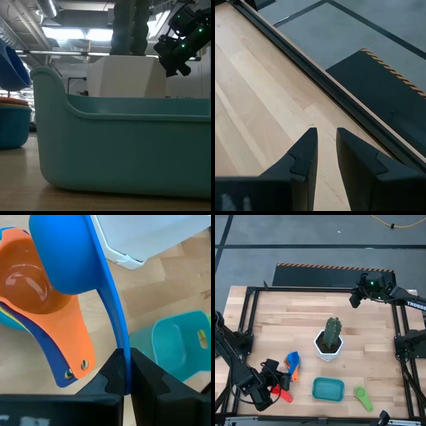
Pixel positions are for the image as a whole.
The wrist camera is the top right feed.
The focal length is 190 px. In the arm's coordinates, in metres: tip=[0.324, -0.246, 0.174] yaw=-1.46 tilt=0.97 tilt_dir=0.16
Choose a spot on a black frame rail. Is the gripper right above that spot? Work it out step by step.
Black frame rail: at (318, 76)
Going straight down, the gripper lands at: (328, 195)
Gap right in the image ~ -0.009 m
Gap up in the image ~ 0.201 m
Image right, in the arm's axes = (cos(yaw), sin(yaw)) = (cos(-1.46), sin(-1.46)) = (0.111, -0.994)
Image up, in the arm's axes = (-sin(yaw), cos(yaw)) = (0.994, 0.111)
Move = gap right * image right + gap up * image up = -0.009 * (0.111, -0.994) + 0.201 * (0.994, 0.111) = (0.199, 0.031) m
Target = tip + move = (0.324, -0.246) + (0.199, 0.031) = (0.523, -0.215) m
Distance to move = sqrt(0.199**2 + 0.031**2) = 0.201 m
Lined up (within 0.02 m)? 0.201 >= 0.02, so no
